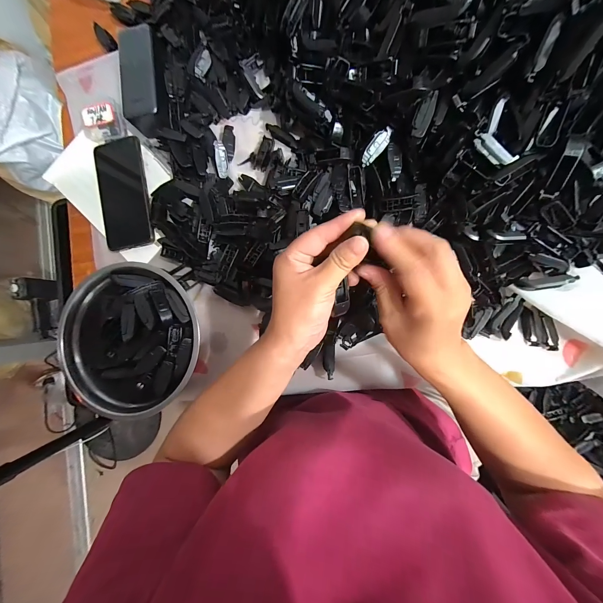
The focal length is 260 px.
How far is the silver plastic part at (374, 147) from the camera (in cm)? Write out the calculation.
Edges: (389, 127), (363, 167)
Real span ≈ 5.8 cm
Apparent span = √((389 − 363)² + (167 − 127)²) = 48 px
Distance from the camera = focal length × real span / apparent span = 260 × 5.8 / 48 = 31.4 cm
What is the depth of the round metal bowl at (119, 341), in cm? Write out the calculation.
Edges: (128, 262), (128, 417)
Real span ≈ 21.8 cm
Apparent span = 417 − 262 = 155 px
Distance from the camera = focal length × real span / apparent span = 260 × 21.8 / 155 = 36.6 cm
